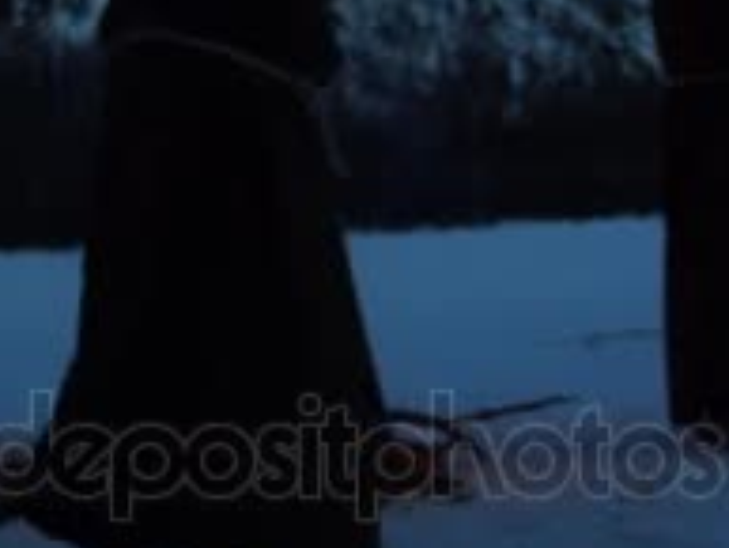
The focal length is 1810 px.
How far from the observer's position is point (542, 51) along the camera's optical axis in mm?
60534

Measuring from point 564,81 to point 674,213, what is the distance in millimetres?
50458

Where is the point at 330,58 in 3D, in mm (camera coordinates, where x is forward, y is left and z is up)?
(4302, 81, 513)

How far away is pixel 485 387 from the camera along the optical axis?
870cm

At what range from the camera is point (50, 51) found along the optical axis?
4480cm

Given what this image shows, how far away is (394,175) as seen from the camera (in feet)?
127

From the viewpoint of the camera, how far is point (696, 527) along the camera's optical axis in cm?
497

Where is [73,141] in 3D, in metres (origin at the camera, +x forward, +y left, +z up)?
(34.65, 5.57, 2.54)

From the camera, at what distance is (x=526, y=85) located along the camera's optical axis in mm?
55637

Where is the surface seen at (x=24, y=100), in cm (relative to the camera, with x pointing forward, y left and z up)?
(3882, 731, 374)

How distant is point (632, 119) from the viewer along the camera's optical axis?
160ft

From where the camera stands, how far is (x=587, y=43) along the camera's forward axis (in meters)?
61.8

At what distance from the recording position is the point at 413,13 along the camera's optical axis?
5987cm
